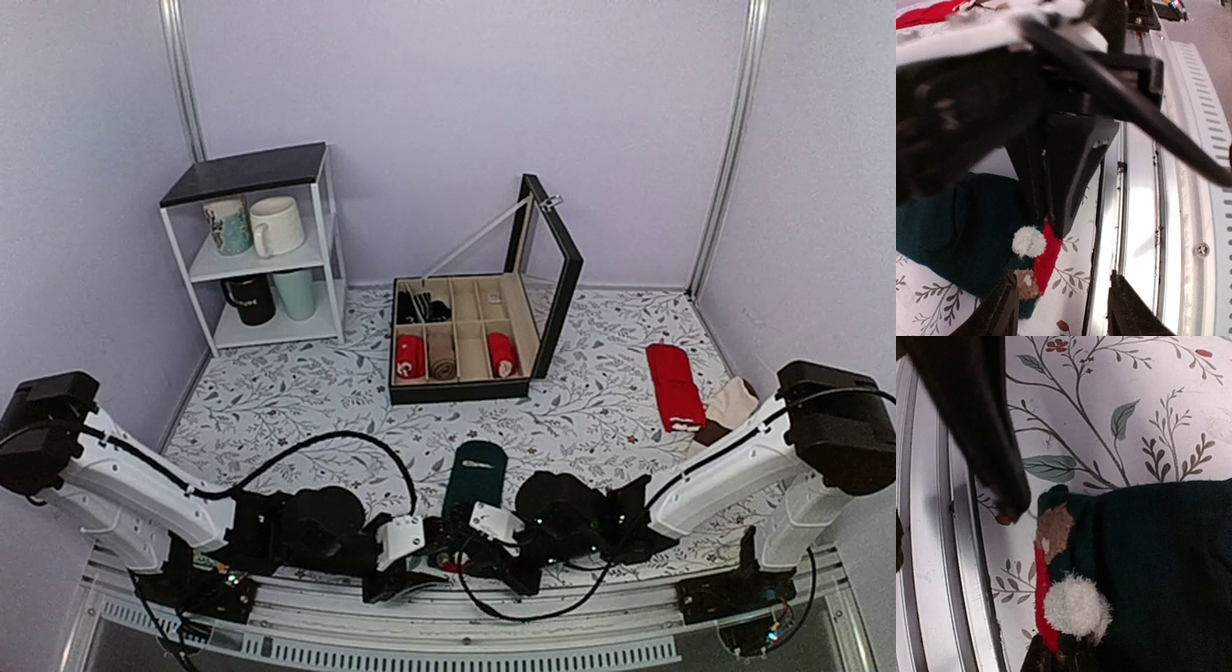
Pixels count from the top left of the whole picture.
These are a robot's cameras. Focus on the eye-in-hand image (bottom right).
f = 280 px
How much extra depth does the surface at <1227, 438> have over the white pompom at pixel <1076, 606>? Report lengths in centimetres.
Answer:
4.3 centimetres
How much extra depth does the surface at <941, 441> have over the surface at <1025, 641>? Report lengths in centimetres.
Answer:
4.7 centimetres
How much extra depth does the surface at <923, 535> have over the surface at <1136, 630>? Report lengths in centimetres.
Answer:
4.4 centimetres
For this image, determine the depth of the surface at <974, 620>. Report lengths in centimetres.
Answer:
11.3 centimetres
